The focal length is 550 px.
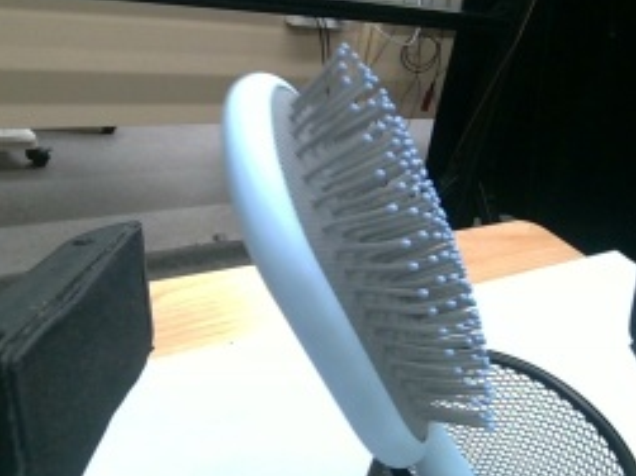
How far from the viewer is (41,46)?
3.715 ft

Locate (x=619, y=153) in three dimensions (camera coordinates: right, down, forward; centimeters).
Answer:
(73.6, -20.7, 130.8)

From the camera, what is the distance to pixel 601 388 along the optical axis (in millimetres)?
357

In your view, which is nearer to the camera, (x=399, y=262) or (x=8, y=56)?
(x=399, y=262)

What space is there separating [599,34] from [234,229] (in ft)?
3.561

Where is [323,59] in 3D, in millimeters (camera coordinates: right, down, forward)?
(14, -474, 1439)

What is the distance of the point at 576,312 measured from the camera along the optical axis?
42.4 centimetres

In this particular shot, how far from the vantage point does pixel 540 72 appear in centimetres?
131.4

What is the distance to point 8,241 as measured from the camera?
138.3 centimetres

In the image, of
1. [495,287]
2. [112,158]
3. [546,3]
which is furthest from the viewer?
[112,158]

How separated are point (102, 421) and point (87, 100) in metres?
1.308

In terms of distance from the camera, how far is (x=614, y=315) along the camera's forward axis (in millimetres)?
431

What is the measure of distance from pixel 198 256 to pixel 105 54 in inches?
21.56

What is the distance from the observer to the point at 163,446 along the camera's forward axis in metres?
0.270

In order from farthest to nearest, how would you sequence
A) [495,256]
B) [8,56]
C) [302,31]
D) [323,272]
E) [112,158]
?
[112,158] > [302,31] > [8,56] > [495,256] > [323,272]

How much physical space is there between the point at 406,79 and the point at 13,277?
3.795 feet

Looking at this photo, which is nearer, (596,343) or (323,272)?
(323,272)

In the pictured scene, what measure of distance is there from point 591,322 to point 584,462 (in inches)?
9.79

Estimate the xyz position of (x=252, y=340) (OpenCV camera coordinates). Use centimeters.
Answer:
(-4.0, 6.2, 34.0)

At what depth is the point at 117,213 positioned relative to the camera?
5.149ft

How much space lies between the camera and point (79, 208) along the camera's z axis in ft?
5.122

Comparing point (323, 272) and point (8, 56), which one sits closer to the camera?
point (323, 272)

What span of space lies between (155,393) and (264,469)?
72 millimetres
